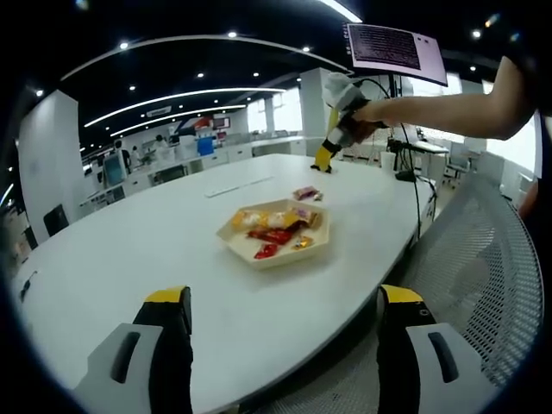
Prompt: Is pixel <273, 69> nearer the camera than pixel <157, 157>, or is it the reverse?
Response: pixel <157, 157>

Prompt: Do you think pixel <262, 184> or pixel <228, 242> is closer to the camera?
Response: pixel <228, 242>

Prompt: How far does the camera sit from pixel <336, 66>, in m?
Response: 3.40m

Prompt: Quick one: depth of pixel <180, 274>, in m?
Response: 0.26m

